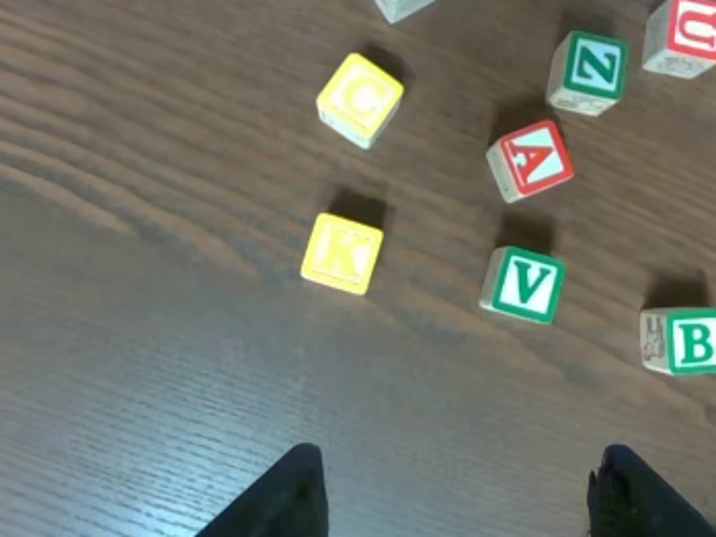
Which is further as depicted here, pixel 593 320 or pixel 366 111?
pixel 593 320

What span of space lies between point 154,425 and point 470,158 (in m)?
0.198

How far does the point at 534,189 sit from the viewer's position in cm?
30.3

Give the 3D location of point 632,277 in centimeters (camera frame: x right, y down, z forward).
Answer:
(14.3, 0.5, 33.2)

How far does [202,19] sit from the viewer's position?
334 mm

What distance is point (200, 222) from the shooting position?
33.1cm

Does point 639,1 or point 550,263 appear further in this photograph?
point 639,1

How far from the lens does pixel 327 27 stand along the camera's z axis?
13.15 inches

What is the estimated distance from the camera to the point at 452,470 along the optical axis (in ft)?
1.080

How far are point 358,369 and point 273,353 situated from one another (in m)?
0.041

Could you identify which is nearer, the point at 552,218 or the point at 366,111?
the point at 366,111

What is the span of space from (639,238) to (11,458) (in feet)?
1.045

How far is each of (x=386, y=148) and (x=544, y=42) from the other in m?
0.101

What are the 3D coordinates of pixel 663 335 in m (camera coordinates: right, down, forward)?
(0.147, 0.032, 0.304)

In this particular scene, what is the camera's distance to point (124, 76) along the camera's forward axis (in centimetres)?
33.3

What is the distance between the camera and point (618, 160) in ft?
1.093

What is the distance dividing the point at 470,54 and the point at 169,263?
0.181 metres

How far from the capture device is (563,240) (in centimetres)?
33.2

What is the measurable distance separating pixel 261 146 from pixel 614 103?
17.3 centimetres

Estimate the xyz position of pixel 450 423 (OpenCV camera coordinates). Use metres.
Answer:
(0.046, 0.077, 0.330)

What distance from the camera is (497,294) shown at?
30.2cm
